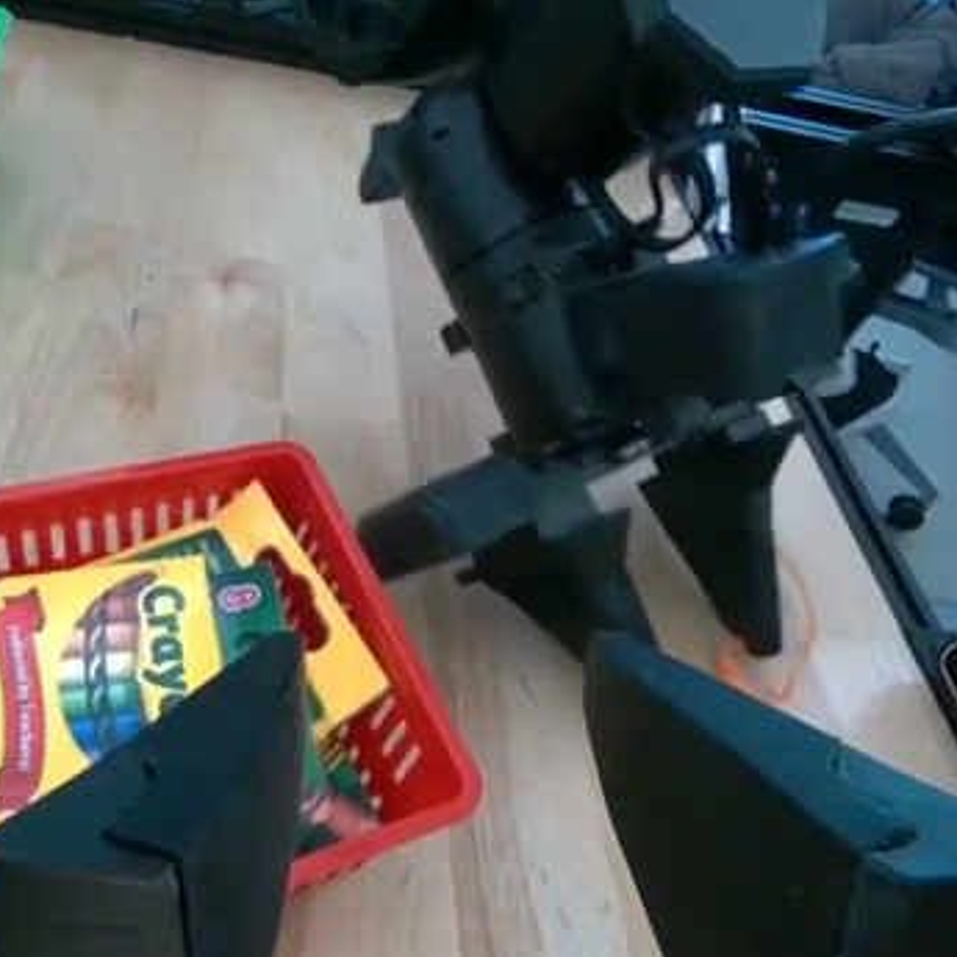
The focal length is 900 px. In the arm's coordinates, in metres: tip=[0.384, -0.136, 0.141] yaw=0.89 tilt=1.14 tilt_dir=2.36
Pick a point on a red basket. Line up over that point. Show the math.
Red basket: at (26, 705)
Spot straight below the gripper: below the picture
Gap right in the picture ≈ -0.065 m
Gap up in the picture ≈ 0.042 m
Picture right, in the arm's axes = (cos(yaw), sin(yaw)) = (cos(0.89), sin(0.89)) = (0.629, 0.777)
Picture up, in the arm's axes = (-sin(yaw), cos(yaw)) = (-0.777, 0.629)
Move = gap right · picture right + gap up · picture up = -0.065 · (0.629, 0.777) + 0.042 · (-0.777, 0.629) = (-0.074, -0.024) m
Target = tip + move = (0.384, -0.136) + (-0.074, -0.024) = (0.310, -0.160) m
Distance to move = √((-0.074)² + (-0.024)²) = 0.078 m
Already lined up (within 0.02 m)? 0.078 ≥ 0.02, so no
